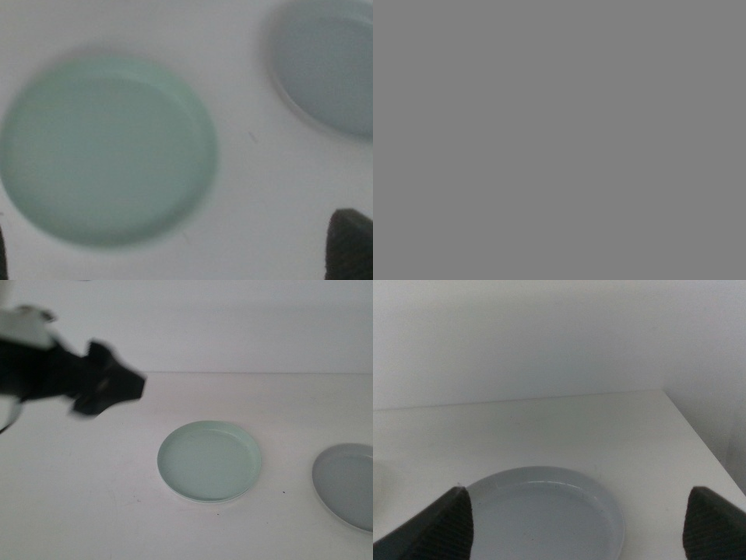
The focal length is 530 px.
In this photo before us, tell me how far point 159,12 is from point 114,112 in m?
0.147

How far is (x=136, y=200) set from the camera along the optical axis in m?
0.456

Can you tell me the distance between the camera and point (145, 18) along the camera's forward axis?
1.885 ft

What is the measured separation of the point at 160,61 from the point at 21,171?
0.190m

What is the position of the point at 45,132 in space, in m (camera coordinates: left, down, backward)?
(0.128, -0.007, -0.470)

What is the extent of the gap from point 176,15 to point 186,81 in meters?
0.092

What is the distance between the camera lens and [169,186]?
1.541 ft

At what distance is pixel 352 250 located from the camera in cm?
10.8

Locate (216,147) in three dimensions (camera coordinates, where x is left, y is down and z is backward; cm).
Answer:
(-2.8, 0.8, -50.1)

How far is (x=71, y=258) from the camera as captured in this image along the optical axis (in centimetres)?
42.0

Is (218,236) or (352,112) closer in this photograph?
(218,236)

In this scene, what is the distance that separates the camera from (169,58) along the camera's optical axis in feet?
1.811

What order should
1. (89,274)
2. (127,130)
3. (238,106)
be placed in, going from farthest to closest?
(238,106)
(127,130)
(89,274)

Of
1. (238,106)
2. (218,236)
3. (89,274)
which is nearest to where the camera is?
(89,274)

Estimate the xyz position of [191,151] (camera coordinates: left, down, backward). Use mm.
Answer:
(-4, 11, -498)

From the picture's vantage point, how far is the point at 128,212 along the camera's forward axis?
0.449m

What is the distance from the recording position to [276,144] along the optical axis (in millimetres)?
519

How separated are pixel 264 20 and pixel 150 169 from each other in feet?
0.786

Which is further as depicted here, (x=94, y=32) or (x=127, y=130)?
(x=94, y=32)

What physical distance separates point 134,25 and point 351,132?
0.822 ft

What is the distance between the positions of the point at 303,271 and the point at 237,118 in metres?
0.154

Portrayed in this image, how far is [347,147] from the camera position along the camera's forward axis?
1.748ft

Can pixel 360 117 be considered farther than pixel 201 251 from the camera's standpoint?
Yes
